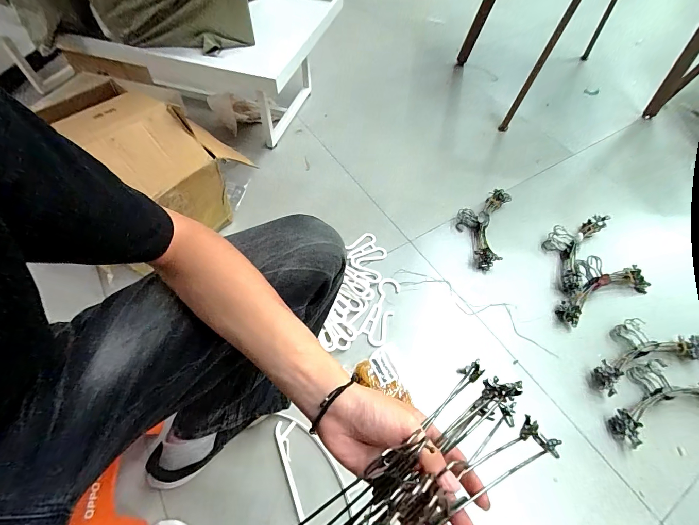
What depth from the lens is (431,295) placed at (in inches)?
34.68

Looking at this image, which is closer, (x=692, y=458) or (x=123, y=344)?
(x=123, y=344)

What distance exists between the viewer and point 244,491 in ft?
2.126

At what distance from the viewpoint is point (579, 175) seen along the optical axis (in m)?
1.190

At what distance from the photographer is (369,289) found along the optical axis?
2.836ft

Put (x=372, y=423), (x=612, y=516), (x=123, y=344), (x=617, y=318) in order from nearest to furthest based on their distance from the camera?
(x=372, y=423) → (x=123, y=344) → (x=612, y=516) → (x=617, y=318)

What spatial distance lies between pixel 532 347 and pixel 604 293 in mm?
302

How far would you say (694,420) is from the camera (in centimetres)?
73.2

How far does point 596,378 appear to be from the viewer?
760mm

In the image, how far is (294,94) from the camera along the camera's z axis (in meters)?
1.253

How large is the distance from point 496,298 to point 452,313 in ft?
0.440

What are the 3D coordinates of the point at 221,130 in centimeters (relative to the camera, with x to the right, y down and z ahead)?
(-48.3, -49.5, 125.2)

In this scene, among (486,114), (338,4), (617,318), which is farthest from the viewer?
(486,114)

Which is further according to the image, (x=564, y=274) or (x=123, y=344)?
(x=564, y=274)

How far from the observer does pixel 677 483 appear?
26.48 inches

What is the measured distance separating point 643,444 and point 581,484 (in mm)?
166

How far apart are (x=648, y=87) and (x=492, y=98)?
2.486 ft

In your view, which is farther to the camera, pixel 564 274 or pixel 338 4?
pixel 338 4

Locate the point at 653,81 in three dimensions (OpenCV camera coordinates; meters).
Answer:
(1.332, -0.792, 1.454)

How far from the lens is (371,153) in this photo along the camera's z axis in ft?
4.102

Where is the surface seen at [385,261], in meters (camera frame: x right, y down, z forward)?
(0.101, -0.003, 0.926)

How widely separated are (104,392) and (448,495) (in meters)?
0.367

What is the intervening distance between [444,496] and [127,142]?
0.897 meters
